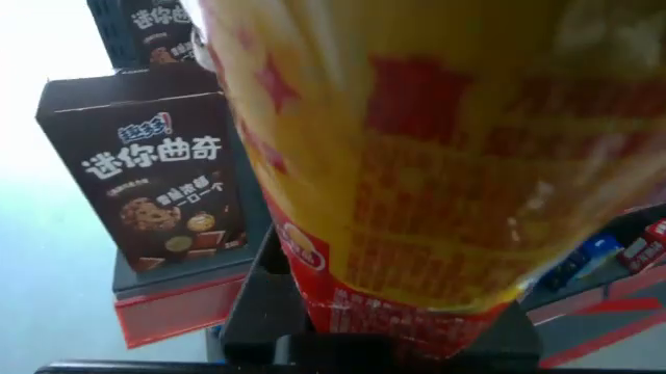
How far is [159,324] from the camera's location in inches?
10.27

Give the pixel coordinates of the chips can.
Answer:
(436, 167)

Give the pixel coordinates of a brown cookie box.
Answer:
[156,177]

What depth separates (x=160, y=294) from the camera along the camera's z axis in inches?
10.05

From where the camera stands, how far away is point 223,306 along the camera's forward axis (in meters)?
0.274
